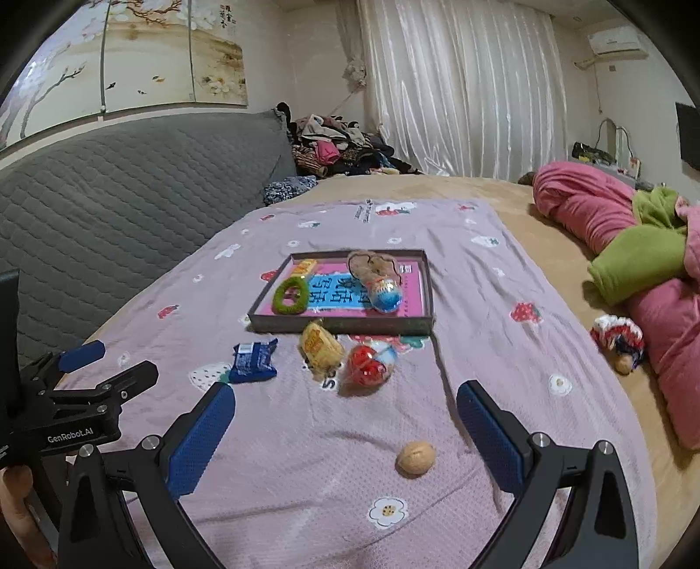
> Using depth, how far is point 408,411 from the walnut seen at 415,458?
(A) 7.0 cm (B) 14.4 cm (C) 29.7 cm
A
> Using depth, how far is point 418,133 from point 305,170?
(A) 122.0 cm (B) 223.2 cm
A
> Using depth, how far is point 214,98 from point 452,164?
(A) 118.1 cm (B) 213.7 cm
B
